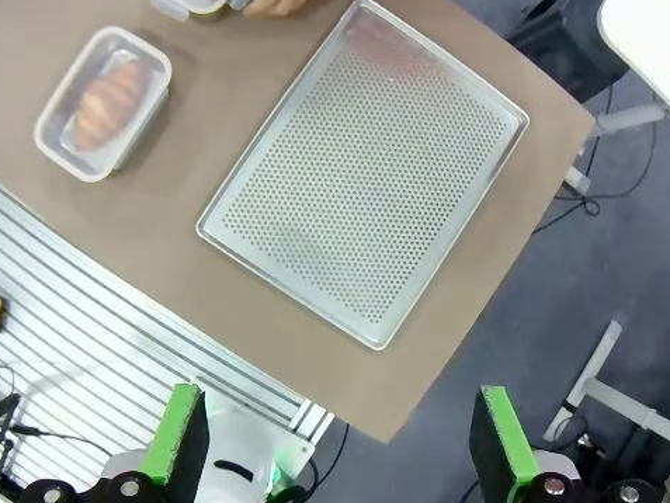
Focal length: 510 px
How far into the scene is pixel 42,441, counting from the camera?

0.796 m

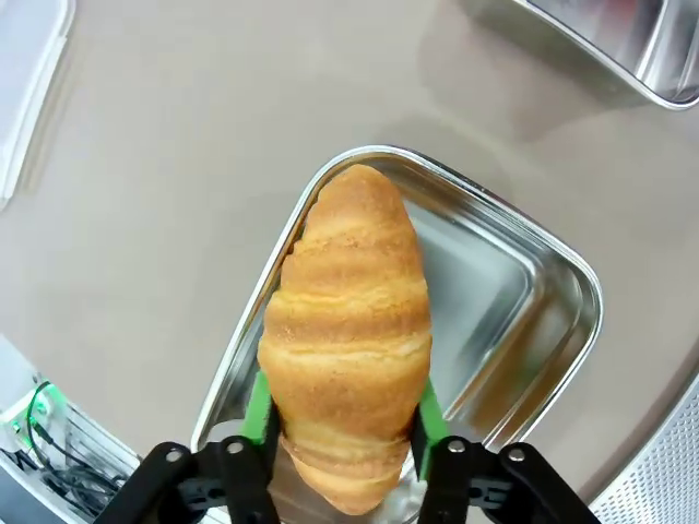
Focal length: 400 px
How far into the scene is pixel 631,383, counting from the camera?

0.193 m

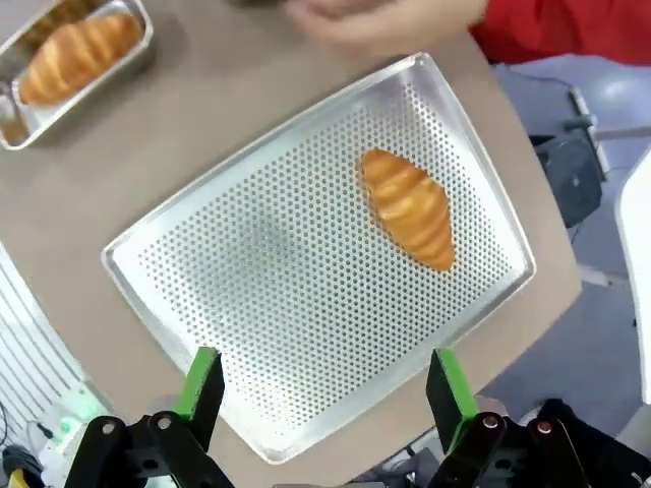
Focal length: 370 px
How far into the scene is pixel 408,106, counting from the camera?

0.372 m

